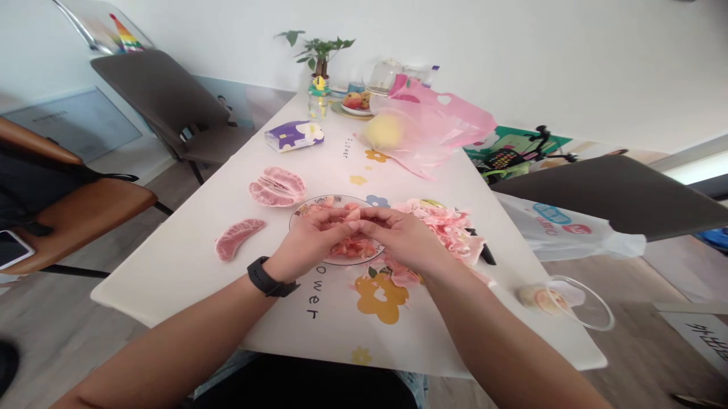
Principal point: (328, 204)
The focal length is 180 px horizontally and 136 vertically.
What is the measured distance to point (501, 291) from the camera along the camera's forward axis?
1.104 feet

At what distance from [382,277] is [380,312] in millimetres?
69

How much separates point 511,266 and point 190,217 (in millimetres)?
681

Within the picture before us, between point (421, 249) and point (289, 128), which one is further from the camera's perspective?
point (289, 128)

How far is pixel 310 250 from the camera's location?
21.0 cm

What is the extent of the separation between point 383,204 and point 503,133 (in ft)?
4.655

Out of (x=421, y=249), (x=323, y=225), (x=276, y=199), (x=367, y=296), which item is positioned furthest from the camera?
(x=276, y=199)

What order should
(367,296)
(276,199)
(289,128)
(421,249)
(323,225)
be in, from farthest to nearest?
1. (289,128)
2. (276,199)
3. (367,296)
4. (323,225)
5. (421,249)

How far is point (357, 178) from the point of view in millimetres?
520

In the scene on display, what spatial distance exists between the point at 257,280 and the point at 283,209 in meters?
0.212

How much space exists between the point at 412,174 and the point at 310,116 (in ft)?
1.710

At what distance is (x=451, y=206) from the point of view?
0.486 meters

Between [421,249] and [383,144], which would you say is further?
[383,144]

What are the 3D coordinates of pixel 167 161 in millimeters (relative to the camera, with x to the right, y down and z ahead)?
(-1281, -460, 1409)

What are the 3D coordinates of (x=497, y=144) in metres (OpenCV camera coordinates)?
(1.224, -0.572, 1.264)

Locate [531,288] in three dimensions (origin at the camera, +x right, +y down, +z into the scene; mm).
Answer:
(373, 203, 320)

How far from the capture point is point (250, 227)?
0.350 m

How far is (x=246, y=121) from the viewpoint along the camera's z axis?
1325mm

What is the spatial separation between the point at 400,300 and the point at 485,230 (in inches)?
12.75

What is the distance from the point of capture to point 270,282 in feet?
0.676

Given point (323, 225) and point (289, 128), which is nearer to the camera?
point (323, 225)

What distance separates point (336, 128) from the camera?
71.5 cm

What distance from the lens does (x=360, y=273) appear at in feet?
1.073
